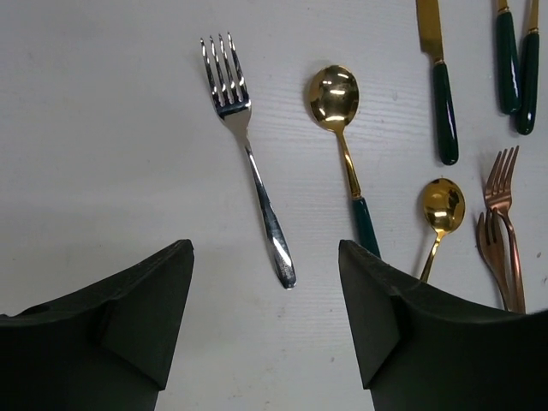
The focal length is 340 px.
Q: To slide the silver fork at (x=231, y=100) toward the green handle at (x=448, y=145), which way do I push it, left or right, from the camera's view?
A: right
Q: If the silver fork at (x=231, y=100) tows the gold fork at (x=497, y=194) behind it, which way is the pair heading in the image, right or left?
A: left
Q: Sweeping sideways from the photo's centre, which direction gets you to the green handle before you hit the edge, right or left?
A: right
